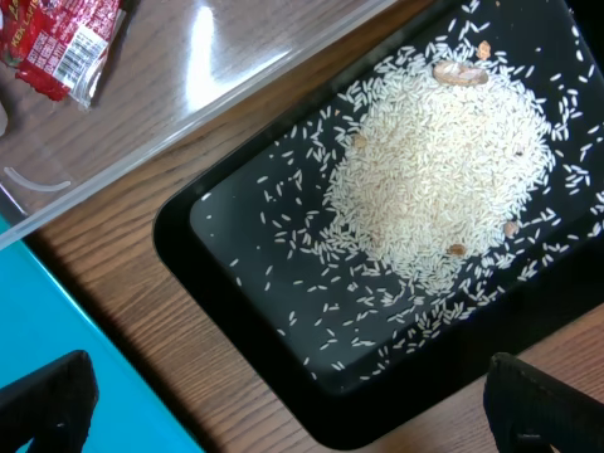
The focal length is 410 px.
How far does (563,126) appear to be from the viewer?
0.808ft

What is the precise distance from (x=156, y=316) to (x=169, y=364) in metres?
0.036

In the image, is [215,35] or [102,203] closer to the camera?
[215,35]

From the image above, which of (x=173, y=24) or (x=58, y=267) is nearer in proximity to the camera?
(x=173, y=24)

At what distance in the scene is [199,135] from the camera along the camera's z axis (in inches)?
9.44

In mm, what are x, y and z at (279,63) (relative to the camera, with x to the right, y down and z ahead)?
(-13, -93, 231)

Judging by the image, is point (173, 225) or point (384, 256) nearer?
point (173, 225)

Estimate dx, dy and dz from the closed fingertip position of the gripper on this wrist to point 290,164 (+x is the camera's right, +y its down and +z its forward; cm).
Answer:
(-0.4, -7.2, 14.8)

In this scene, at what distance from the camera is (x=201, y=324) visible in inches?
10.62

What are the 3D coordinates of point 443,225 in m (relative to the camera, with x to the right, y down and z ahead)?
(0.088, 0.000, 0.257)

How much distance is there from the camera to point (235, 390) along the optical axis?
28.4 centimetres

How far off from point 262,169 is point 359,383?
0.160m

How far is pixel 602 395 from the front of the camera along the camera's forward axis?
0.998ft

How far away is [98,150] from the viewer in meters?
0.237

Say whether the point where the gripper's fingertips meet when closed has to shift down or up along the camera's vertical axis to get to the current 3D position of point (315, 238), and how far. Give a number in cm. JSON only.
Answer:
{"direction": "up", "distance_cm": 2.7}

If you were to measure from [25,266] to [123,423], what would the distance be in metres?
0.128

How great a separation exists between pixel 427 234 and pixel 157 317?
0.182 metres

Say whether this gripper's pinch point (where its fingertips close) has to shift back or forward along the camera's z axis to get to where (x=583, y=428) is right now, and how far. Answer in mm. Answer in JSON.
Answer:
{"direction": "back", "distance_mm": 29}

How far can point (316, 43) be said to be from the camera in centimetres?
23.0

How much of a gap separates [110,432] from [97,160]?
0.627ft

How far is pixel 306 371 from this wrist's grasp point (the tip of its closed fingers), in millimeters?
192

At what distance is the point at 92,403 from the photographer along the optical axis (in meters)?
0.093

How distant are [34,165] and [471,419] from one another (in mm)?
340

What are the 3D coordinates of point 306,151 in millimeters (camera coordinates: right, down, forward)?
(2, -44, 242)

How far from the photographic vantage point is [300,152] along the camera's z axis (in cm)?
24.2
